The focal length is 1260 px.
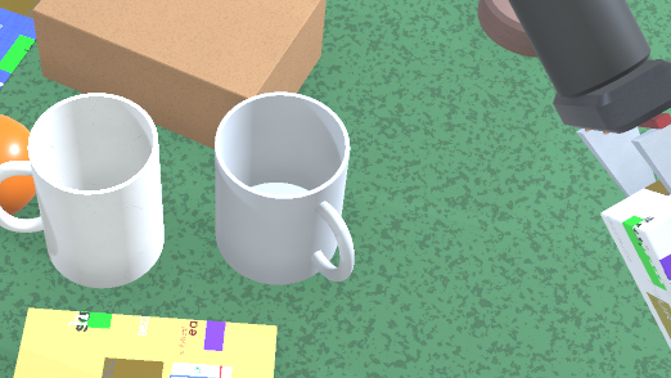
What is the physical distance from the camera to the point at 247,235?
2.848 ft

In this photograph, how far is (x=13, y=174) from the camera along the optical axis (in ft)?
2.74

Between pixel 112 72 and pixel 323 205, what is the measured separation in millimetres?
225

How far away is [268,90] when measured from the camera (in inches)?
36.88

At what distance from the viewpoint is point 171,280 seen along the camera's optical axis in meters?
0.91

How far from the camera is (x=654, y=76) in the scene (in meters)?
0.69

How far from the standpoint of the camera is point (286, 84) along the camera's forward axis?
976 mm

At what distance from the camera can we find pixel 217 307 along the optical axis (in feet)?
2.94

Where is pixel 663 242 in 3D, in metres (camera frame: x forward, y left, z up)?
(0.715, -0.184, -0.030)

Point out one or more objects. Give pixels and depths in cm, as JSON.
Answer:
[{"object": "box", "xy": [176, 27], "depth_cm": 94.5}, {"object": "mug", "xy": [282, 163], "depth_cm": 93.9}]

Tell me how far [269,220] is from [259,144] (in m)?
0.09

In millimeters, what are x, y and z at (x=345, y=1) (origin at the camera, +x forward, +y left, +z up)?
(1081, -8, 161)

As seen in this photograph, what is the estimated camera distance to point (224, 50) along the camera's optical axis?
93.4 centimetres

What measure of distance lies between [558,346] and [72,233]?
346 millimetres
